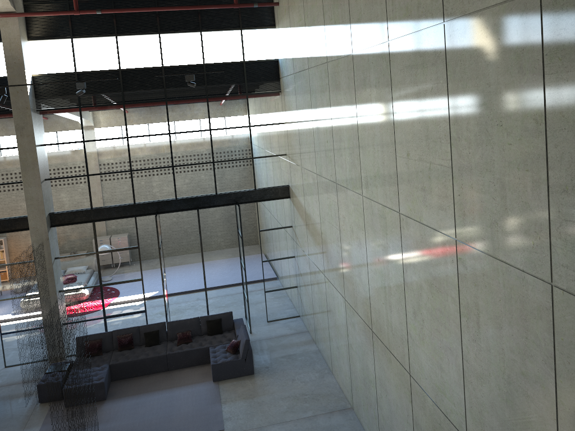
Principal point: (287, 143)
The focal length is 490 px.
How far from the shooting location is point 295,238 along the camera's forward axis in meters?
13.7

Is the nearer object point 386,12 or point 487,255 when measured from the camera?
point 487,255

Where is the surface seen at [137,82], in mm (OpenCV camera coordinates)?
(-3912, -1590, 12881)

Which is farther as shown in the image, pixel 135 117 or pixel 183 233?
pixel 183 233

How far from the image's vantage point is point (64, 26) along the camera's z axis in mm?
12444

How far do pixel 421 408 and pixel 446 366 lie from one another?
1216 millimetres

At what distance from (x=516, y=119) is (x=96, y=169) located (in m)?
11.1

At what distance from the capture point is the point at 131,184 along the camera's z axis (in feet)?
42.7

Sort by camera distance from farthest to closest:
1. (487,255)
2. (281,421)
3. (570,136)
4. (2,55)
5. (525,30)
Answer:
(2,55), (281,421), (487,255), (525,30), (570,136)

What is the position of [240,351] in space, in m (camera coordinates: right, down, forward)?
(-1.10, 4.82, 11.42)

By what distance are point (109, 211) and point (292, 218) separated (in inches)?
193

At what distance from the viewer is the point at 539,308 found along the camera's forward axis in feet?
13.3

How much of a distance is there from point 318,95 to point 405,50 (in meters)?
4.08

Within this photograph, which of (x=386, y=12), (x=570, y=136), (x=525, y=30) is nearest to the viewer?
(x=570, y=136)

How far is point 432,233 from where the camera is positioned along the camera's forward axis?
18.9 feet

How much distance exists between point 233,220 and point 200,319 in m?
9.00

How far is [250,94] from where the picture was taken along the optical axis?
13.5 m

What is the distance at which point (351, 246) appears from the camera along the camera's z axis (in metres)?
8.85

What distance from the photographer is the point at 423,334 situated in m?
6.29

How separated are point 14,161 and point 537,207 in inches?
482

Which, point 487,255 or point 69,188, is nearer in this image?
point 487,255

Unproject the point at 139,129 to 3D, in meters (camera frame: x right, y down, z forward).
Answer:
(-3.89, -0.36, 12.97)

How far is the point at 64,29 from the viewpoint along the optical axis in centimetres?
1245
